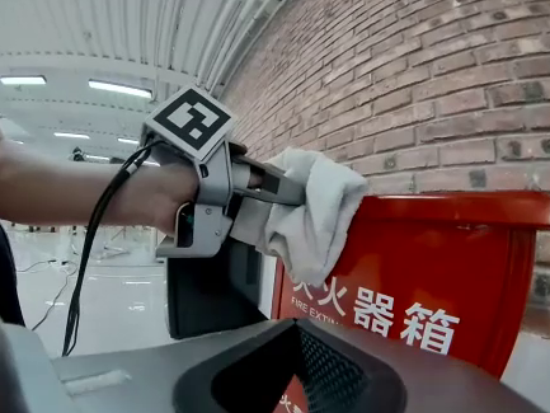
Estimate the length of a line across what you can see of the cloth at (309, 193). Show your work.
Real size ≈ 13.5 cm
Edges: (277, 256), (327, 159)
Size in the image = √((327 - 277)² + (256 - 159)²) = 109 px
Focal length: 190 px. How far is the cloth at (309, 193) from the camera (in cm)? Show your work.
Depth = focal length · real size / size in the image = 190 · 13.5 / 109 = 23.5 cm
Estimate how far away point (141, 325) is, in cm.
65.3
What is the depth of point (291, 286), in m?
0.300
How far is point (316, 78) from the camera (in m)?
0.718
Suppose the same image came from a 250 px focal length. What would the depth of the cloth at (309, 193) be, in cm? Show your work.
Depth = focal length · real size / size in the image = 250 · 13.5 / 109 = 31.0 cm
